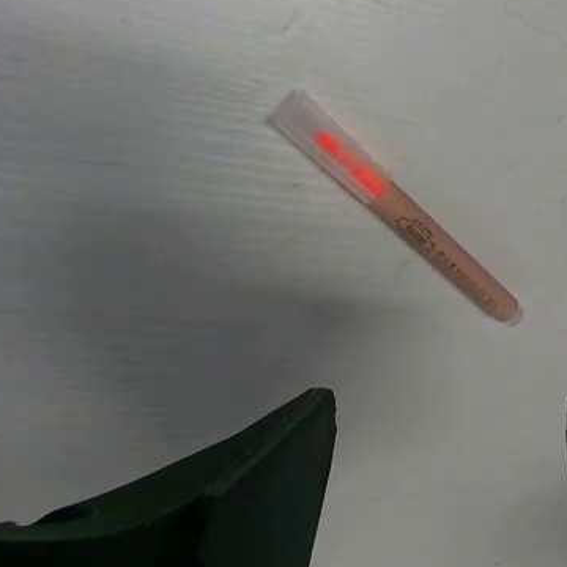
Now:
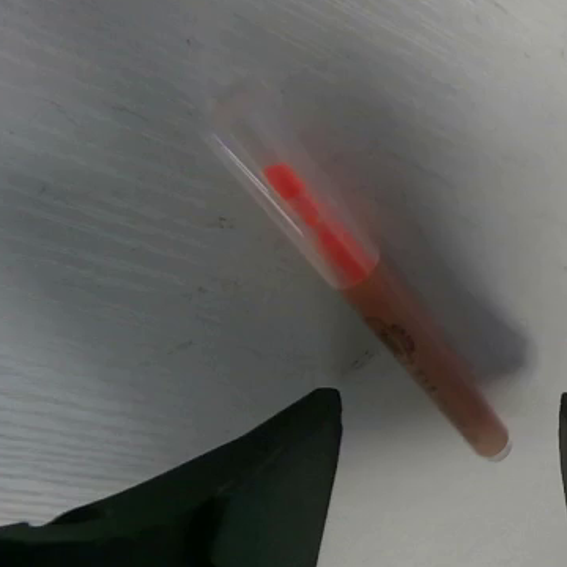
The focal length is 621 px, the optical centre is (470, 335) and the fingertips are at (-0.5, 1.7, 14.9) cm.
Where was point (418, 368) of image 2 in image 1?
[438, 250]
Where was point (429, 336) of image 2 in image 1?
[439, 227]
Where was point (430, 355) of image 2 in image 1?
[445, 239]
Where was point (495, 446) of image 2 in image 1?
[509, 309]
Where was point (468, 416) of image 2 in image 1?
[485, 285]
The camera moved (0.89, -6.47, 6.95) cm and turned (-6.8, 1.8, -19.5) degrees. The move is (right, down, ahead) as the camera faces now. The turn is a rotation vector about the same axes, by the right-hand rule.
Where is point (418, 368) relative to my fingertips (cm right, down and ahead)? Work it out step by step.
Match in image 1: (438, 250)
Lens distortion: small
With the camera's turn undone = (438, 250) rotated by (6.8, -1.8, 19.5) degrees = (461, 165)
Disparity in y = 165 - 368 = -203 px
Pixels from centre = 165 - 335 = -170 px
Depth = (focal length · move down - pixels from centre · move ahead) / disparity = (621 · (-6.47) - (-170) · 6.95) / (-203) = (-4017.87 - (-1181.5)) / (-203) = -2836.37 / (-203) = 14.0 cm
Right of the camera = (x - centre x) · depth / focal length = (418 - 470) · 14.0 / 621 = -1.2 cm
Down from the camera = (y - centre y) · depth / focal length = (368 - 335) · 14.0 / 621 = 0.7 cm
From the fingertips = (right, down, depth) - fingertips = (-1.2, 0.7, 14.0) - (-0.5, 1.7, 14.9) = (-0.7, -1.0, -0.9) cm
Between the fingers? maybe
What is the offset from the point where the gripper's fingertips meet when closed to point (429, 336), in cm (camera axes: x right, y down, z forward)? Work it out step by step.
Match in image 1: (439, 227)
Lens distortion: small
With the camera's turn undone = (439, 227) rotated by (6.8, -1.8, 19.5) degrees = (470, 143)
Disparity in y = 143 - 336 = -193 px
Pixels from centre = 143 - 335 = -192 px
Depth = (focal length · move down - pixels from centre · move ahead) / disparity = (621 · (-6.47) - (-192) · 6.95) / (-193) = (-4017.87 - (-1334.4)) / (-193) = -2683.47 / (-193) = 13.9 cm
Right of the camera = (x - centre x) · depth / focal length = (429 - 470) · 13.9 / 621 = -0.9 cm
Down from the camera = (y - centre y) · depth / focal length = (336 - 335) · 13.9 / 621 = 0.0 cm
From the fingertips = (right, down, depth) - fingertips = (-0.9, 0.0, 13.9) - (-0.5, 1.7, 14.9) = (-0.4, -1.7, -1.0) cm
Between the fingers? no
